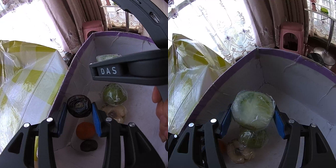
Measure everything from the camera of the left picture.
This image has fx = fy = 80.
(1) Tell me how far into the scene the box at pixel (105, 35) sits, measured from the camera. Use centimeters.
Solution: About 18.7 cm
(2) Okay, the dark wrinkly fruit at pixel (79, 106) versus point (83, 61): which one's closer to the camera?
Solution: The dark wrinkly fruit at pixel (79, 106)
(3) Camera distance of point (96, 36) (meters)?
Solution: About 0.192 m
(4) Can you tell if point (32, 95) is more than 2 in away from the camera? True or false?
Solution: True
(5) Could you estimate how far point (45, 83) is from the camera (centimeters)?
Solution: About 13.7 cm
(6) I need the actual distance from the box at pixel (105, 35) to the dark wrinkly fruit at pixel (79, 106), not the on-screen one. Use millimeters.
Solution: About 194 mm
